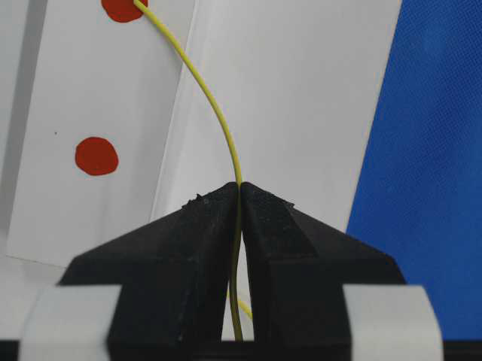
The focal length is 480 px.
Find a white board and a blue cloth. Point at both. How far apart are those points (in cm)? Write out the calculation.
White board: at (69, 210), depth ≈ 19.2 cm
Blue cloth: at (417, 210), depth ≈ 23.0 cm
Gap in the image plane ≈ 15.4 cm
Depth gap = 23.0 - 19.2 = 3.8 cm
Distance = √(gap in the image plane² + depth gap²) = √(15.4² + 3.8²) = 15.9 cm
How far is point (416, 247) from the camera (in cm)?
23.2
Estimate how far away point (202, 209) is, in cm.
12.8
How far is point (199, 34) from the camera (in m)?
0.201
